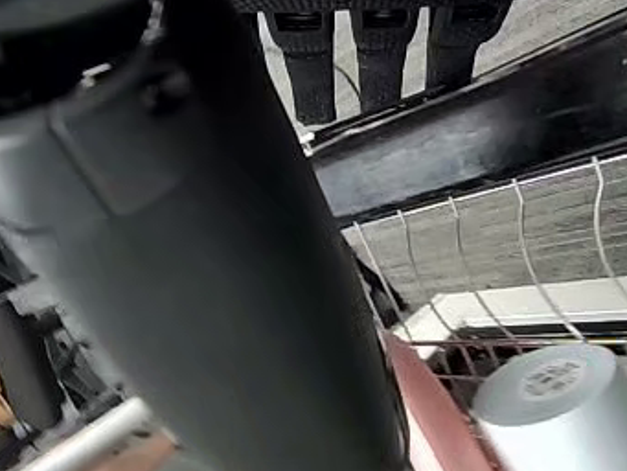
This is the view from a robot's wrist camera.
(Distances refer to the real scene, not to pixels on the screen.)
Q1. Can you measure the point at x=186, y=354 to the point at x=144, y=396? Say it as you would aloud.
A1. One centimetre

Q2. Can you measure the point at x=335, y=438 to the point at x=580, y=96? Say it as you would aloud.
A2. Eight centimetres

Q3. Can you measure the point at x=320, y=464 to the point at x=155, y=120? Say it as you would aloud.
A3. Five centimetres

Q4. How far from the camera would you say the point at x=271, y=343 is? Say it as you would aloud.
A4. Six centimetres

